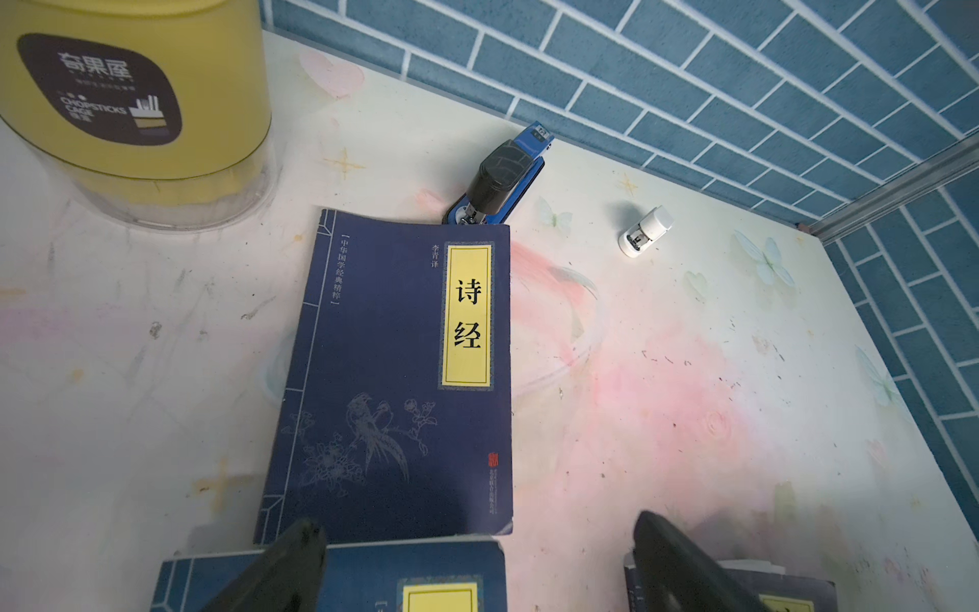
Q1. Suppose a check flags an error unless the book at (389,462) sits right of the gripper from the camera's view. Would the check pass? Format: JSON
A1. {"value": "no"}

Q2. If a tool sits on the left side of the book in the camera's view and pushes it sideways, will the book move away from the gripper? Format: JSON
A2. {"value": "no"}

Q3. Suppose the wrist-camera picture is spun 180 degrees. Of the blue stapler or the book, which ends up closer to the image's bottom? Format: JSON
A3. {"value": "the blue stapler"}

